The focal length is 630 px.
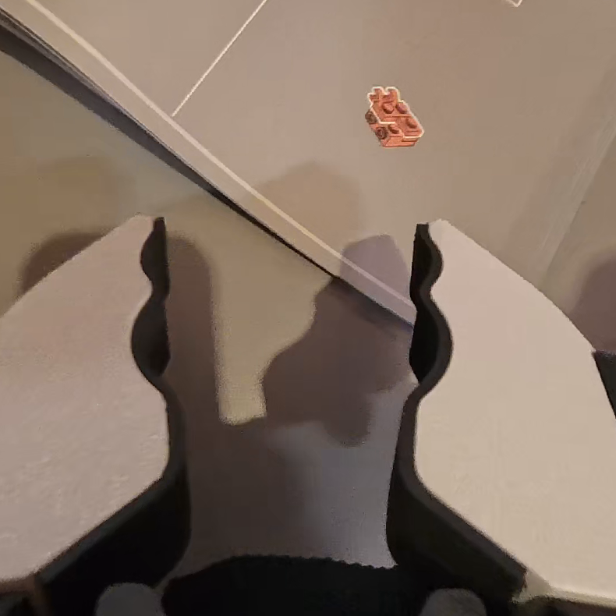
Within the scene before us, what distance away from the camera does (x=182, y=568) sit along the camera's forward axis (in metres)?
0.16

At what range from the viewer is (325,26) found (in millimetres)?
176

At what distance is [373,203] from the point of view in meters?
0.17

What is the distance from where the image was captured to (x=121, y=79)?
14.9 cm

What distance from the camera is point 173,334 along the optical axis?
16.4 cm

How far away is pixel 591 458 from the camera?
78 millimetres

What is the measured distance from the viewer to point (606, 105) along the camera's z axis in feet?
0.62

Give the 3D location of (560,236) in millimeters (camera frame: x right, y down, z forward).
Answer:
(72, -21, 182)

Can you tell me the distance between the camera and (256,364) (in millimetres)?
166

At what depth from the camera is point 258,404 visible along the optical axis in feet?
0.54
